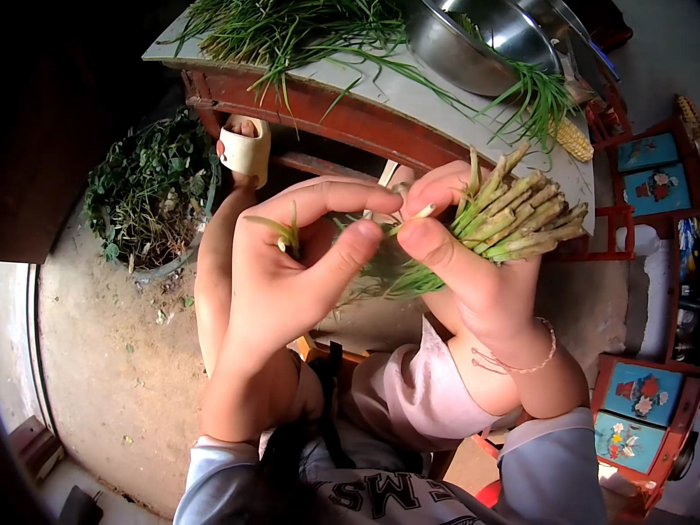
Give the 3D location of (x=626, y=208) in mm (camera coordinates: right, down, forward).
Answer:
(1094, -240, 629)

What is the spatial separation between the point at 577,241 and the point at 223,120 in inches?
50.15

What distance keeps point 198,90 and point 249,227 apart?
38.1cm

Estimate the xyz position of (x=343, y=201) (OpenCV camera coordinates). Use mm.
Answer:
(-4, -29, 124)

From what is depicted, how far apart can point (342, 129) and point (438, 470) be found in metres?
0.616

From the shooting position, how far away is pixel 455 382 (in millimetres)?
282

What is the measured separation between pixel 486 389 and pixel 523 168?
0.295 m

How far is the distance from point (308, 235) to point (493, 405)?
0.274m

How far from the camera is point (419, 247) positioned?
0.105 meters

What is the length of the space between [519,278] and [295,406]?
329 mm

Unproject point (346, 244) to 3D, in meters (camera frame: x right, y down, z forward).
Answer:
(-0.002, -0.008, 0.124)

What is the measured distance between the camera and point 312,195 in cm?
12.4

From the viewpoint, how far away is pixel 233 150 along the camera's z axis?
0.447 metres

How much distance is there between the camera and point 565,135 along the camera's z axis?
0.296 meters

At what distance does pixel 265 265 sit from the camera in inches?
4.93

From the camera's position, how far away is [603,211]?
70.1 centimetres

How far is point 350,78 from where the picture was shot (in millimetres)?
252

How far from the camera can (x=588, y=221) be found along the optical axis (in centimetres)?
34.1
